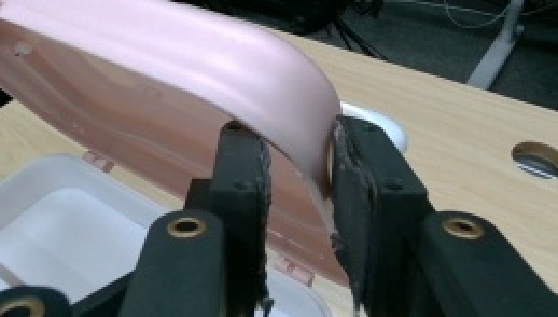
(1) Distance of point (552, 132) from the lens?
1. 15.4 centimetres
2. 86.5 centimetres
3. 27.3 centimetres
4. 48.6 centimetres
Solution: 4.
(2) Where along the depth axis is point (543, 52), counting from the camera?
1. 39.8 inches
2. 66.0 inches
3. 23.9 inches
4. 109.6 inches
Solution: 2.
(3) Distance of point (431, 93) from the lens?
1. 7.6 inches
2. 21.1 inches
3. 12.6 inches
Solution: 2.
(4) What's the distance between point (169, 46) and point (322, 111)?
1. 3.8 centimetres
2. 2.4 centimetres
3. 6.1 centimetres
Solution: 1.
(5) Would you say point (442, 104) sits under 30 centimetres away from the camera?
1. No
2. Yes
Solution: 1.
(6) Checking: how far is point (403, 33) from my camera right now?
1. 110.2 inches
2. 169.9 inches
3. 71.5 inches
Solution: 3.
